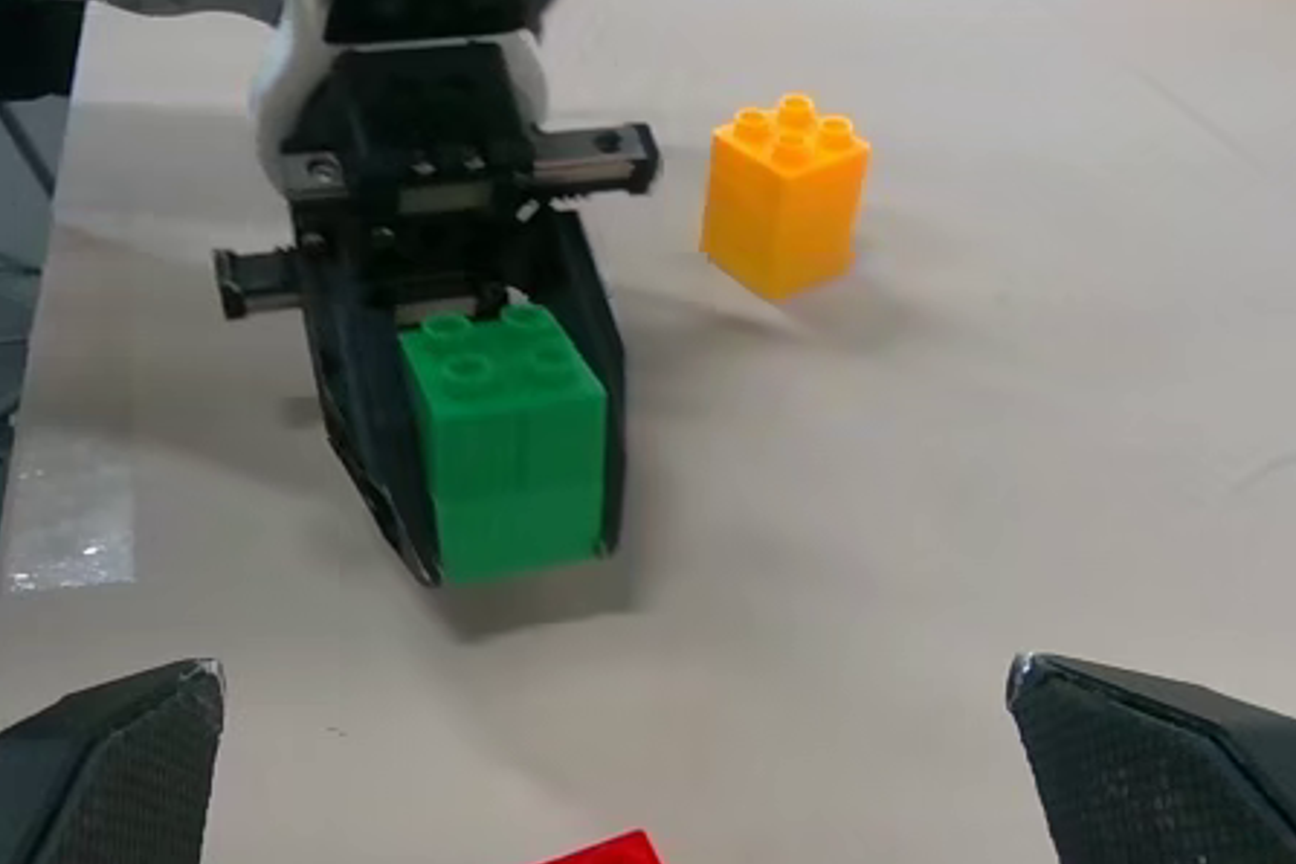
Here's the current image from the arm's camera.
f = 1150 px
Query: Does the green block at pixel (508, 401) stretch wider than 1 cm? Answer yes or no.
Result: yes
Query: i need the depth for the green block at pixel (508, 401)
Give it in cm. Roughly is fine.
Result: 20
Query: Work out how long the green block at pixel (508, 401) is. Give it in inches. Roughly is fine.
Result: 2
